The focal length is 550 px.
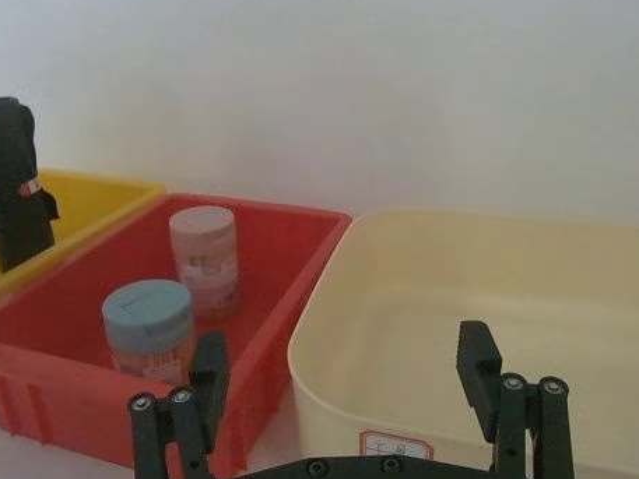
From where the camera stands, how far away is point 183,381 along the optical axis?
317 millimetres

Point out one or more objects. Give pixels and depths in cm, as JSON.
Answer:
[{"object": "cream bin", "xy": [573, 312], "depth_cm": 43.5}]

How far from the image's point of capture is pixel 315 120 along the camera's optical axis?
49.2 centimetres

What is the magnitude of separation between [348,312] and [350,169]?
0.470ft

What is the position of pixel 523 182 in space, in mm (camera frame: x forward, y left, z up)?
(460, -172, 49)

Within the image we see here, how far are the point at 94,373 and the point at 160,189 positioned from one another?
0.873 feet

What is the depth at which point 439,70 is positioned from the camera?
0.442 meters

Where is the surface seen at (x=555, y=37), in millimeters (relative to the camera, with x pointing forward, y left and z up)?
(406, -178, 153)

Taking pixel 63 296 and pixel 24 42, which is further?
pixel 24 42

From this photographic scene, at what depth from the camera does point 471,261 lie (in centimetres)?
45.2

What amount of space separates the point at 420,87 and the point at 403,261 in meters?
0.146

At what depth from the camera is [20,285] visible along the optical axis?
1.190ft

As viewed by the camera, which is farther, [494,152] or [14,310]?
[494,152]

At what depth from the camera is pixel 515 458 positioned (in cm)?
13.0

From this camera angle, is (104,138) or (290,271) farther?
(104,138)

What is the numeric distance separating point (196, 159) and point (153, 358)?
28.4 cm

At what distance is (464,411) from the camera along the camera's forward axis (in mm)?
348

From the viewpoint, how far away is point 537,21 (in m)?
0.405
